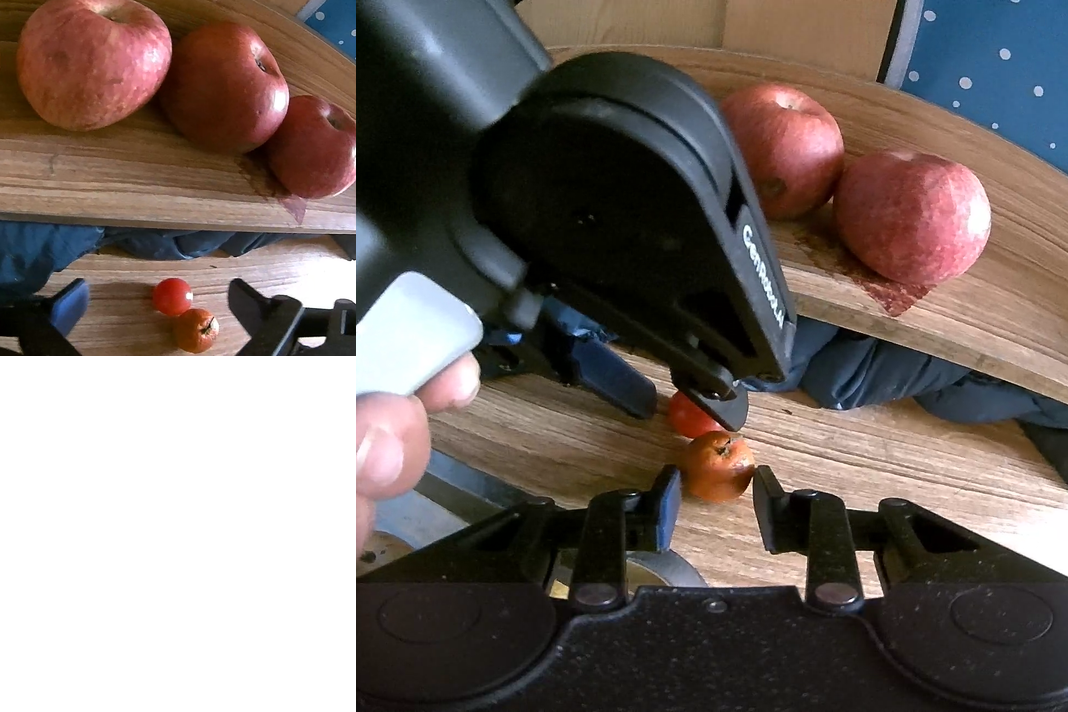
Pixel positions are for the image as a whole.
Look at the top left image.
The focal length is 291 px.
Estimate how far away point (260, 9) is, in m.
0.128
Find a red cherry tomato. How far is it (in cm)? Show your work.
Location: (173, 295)
Opposite edges: (152, 304), (192, 291)
Size in the image = √((192 − 152)² + (304 − 291)²) = 42 px
True size ≈ 2.6 cm
Distance = focal length × true size / size in the image = 291 × 2.6 / 42 = 18.0 cm
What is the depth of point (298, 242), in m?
0.258
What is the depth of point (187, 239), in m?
0.186
